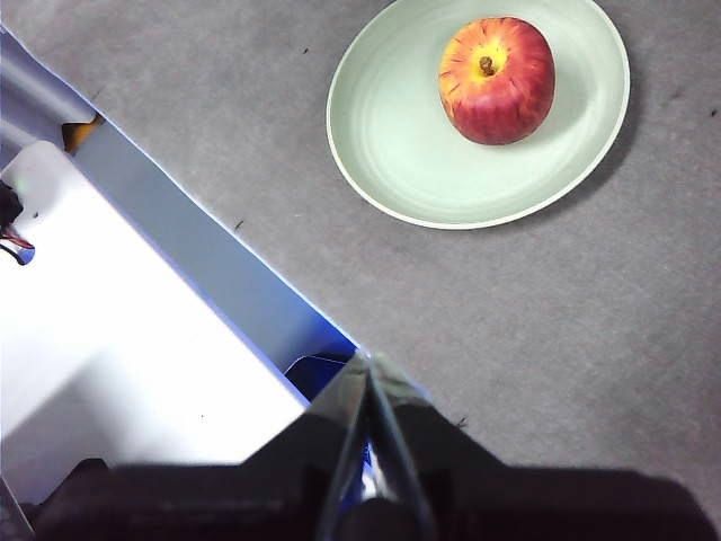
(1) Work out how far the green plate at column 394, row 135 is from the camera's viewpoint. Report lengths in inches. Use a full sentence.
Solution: From where the picture was taken, the green plate at column 394, row 135 is about 14.6 inches away.
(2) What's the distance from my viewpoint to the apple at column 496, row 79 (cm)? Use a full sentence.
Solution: The z-distance from the camera to the apple at column 496, row 79 is 28.9 centimeters.
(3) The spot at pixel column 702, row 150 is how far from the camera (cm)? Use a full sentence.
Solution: From where the picture was taken, the spot at pixel column 702, row 150 is about 31.0 centimeters away.
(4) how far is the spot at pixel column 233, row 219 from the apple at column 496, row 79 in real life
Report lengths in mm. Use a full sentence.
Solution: From the apple at column 496, row 79 to the spot at pixel column 233, row 219 it is 215 millimeters.
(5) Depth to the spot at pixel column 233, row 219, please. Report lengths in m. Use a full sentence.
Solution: Seen from the camera, the spot at pixel column 233, row 219 lies at a depth of 0.391 meters.
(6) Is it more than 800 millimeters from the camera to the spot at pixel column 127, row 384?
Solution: No.
